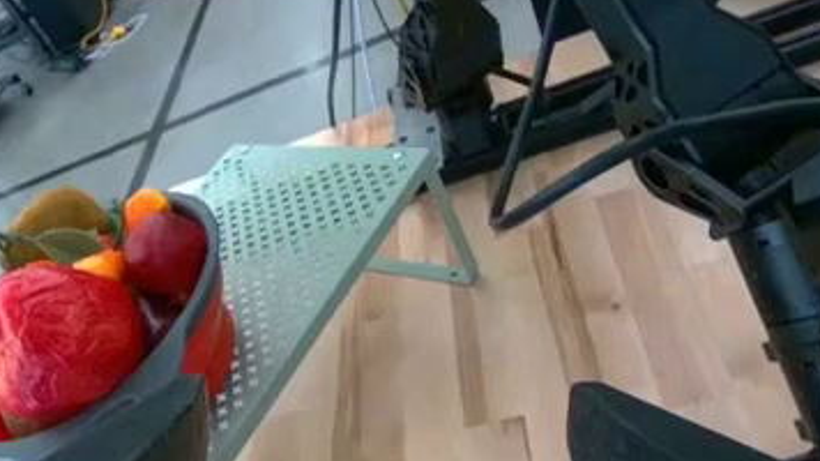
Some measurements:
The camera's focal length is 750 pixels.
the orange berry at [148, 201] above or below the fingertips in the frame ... above
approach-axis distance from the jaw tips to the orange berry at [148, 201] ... 36 centimeters
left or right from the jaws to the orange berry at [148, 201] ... left
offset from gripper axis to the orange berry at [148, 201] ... 12 centimeters left and 6 centimeters down
